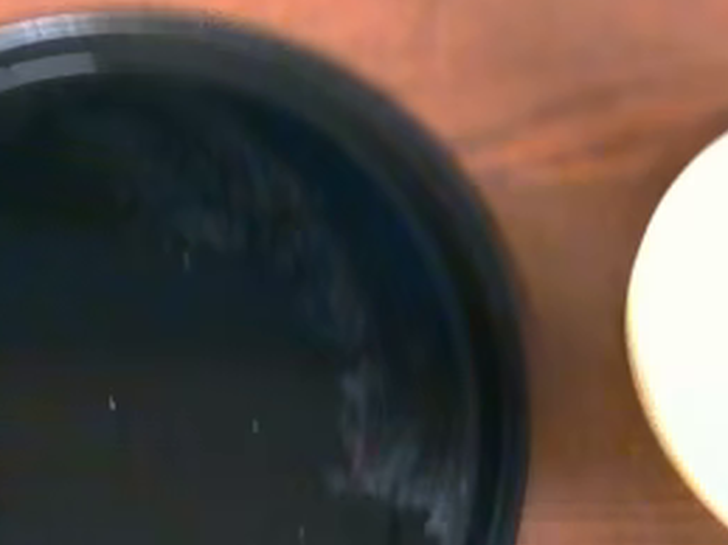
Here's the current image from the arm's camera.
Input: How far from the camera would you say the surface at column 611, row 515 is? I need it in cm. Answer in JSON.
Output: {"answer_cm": 33.9}
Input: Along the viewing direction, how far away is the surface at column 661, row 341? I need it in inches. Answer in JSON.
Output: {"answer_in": 13.9}
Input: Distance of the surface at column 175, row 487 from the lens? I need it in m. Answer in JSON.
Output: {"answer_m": 0.348}
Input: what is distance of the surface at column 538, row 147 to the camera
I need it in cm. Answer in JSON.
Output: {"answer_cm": 41.5}
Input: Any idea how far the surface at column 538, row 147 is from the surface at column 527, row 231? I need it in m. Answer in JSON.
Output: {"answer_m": 0.044}
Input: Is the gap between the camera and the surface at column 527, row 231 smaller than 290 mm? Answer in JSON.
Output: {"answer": false}
